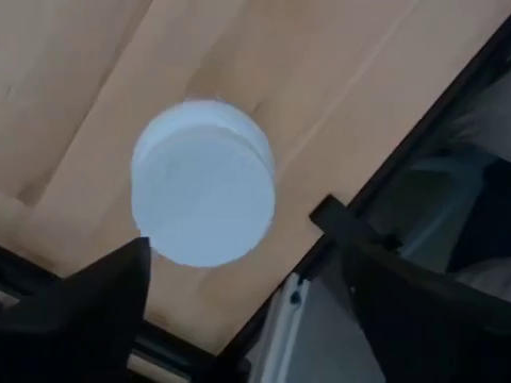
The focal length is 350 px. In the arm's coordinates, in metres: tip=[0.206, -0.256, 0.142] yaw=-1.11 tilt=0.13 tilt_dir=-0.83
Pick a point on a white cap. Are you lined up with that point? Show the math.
White cap: at (203, 159)
Where the gripper would land: (237, 223)
Error right in the image: about -0.012 m
Error up in the image: about 0.025 m
Image right, in the arm's axes = (cos(yaw), sin(yaw)) = (cos(-1.11), sin(-1.11)) = (0.445, -0.896)
Image up, in the arm's axes = (-sin(yaw), cos(yaw)) = (0.896, 0.445)
Move = error right * image right + error up * image up = -0.012 * (0.445, -0.896) + 0.025 * (0.896, 0.445) = (0.017, 0.022) m
New position = tip + move = (0.206, -0.256) + (0.017, 0.022) = (0.223, -0.234) m
Distance to move = sqrt(0.017^2 + 0.022^2) = 0.028 m
Lined up (within 0.02 m)? 0.028 >= 0.02, so no
